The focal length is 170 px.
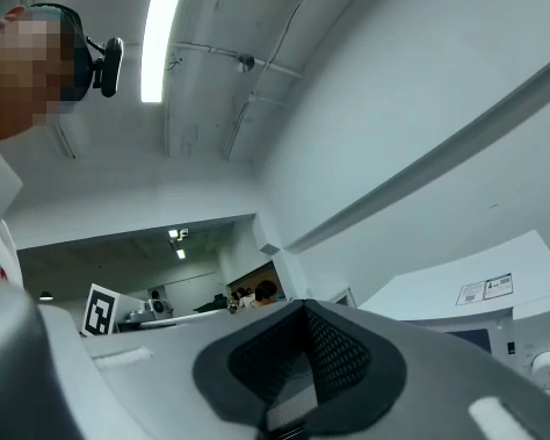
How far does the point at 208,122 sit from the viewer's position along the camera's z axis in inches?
87.66

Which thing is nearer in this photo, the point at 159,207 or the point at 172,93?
the point at 172,93

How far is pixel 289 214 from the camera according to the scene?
220.2 centimetres

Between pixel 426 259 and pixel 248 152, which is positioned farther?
pixel 248 152

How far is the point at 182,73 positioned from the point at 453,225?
274.4 cm

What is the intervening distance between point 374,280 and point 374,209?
66.2 cm

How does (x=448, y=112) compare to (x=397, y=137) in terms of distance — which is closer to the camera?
(x=448, y=112)

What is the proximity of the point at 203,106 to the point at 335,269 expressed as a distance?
2.52 meters

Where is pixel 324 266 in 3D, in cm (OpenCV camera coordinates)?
(56.6, 55.2, 196.3)

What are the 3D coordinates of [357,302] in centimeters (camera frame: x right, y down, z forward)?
(82.5, 86.7, 157.7)

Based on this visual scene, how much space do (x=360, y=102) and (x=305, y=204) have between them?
113.9cm

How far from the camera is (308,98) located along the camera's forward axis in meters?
1.59

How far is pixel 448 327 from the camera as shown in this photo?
15.6cm

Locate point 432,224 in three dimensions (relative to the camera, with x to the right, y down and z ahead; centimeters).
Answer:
(106.7, 3.8, 90.4)

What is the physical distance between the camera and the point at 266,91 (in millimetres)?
1787

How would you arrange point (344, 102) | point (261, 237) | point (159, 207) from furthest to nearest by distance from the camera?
point (261, 237)
point (159, 207)
point (344, 102)

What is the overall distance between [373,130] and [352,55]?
75.2cm

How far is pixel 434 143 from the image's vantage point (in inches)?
28.27

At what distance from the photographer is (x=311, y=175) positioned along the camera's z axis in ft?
5.73

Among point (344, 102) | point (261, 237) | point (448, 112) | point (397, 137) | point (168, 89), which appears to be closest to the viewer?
point (448, 112)

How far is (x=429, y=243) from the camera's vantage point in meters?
0.93

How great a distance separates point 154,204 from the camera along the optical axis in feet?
6.93

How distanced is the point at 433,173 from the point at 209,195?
254.3cm
